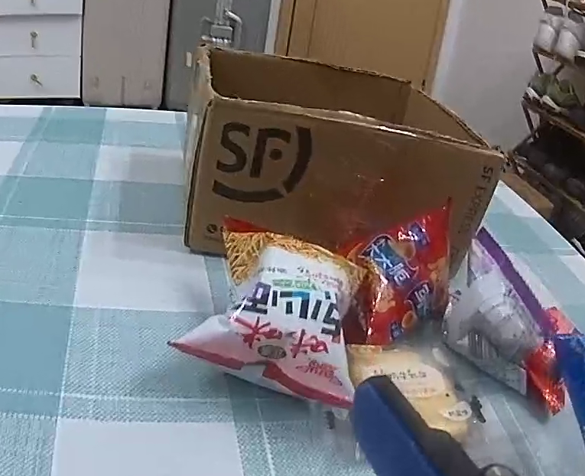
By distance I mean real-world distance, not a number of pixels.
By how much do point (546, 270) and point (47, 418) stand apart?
1.400 ft

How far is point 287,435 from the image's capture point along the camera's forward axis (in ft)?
0.648

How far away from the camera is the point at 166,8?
145.6cm

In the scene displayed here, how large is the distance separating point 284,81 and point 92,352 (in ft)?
0.925

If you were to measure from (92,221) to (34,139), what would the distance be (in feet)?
0.535

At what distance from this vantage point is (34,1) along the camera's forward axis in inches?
50.02

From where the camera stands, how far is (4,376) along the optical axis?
0.575ft

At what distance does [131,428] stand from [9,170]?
262mm

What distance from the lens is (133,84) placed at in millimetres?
1566

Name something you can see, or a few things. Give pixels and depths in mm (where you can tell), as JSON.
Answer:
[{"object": "open SF cardboard box", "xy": [323, 157], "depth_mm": 270}, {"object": "red bag", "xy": [407, 279], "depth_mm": 257}, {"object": "teal-and-white checked cloth", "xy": [17, 295], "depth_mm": 221}, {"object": "white-and-red chip bag", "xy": [277, 325], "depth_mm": 192}, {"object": "pale packet", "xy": [407, 379]}]

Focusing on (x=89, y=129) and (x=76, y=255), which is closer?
(x=76, y=255)

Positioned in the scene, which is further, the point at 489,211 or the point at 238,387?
the point at 489,211

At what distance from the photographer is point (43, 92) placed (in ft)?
4.829

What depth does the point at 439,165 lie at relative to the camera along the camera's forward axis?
0.935 ft

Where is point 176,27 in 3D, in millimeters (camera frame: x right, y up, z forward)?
(-372, 738, 1500)

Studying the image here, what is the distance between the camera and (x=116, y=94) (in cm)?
156.4

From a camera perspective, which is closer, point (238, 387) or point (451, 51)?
point (238, 387)

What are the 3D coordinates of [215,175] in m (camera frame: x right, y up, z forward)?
(-0.044, 0.036, 0.266)
